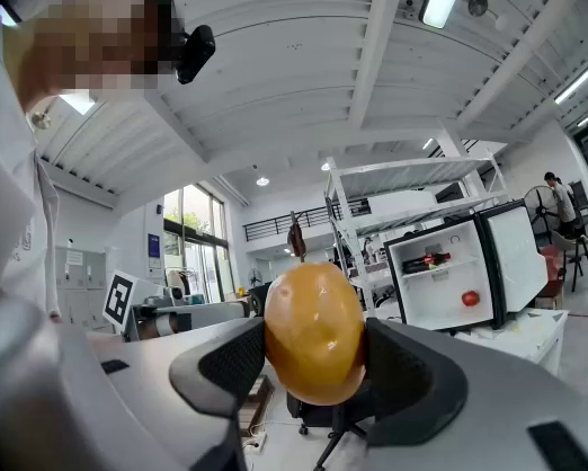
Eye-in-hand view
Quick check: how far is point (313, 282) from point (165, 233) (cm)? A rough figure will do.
462 centimeters.

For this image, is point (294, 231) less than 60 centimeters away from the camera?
No.

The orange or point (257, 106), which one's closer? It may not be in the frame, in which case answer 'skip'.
The orange.

